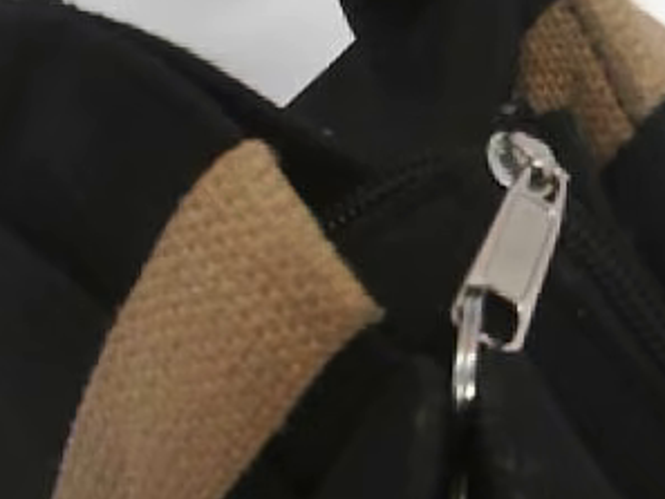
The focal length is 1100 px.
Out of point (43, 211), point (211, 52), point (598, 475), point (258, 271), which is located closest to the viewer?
point (598, 475)

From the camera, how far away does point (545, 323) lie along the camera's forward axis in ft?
0.438

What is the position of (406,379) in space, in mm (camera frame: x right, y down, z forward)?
(7, 13, 110)

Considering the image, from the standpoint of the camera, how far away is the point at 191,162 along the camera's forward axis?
0.131 metres

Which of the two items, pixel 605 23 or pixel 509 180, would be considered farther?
pixel 605 23

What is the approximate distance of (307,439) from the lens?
13.9 centimetres

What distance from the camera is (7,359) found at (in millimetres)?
166

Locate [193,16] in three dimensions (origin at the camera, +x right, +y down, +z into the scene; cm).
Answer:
(-4.4, -7.5, 36.0)

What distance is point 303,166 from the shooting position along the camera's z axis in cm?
13.3

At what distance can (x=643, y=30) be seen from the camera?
157 mm

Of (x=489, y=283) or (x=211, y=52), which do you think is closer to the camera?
(x=489, y=283)

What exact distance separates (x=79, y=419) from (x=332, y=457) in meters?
0.037

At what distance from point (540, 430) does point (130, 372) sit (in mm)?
61

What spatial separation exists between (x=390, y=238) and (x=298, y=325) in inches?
0.73

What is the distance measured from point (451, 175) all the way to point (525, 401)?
0.126 feet

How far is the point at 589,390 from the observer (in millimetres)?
132

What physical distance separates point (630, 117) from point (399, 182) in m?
0.043

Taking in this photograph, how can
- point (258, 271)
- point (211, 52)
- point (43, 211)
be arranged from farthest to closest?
point (211, 52), point (43, 211), point (258, 271)

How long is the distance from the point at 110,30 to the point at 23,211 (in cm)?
3.1

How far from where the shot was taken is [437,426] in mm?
99

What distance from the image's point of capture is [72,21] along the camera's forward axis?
0.127m

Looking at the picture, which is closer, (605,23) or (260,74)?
(605,23)

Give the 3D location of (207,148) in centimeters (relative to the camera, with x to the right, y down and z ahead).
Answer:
(-1.4, -1.2, 13.0)
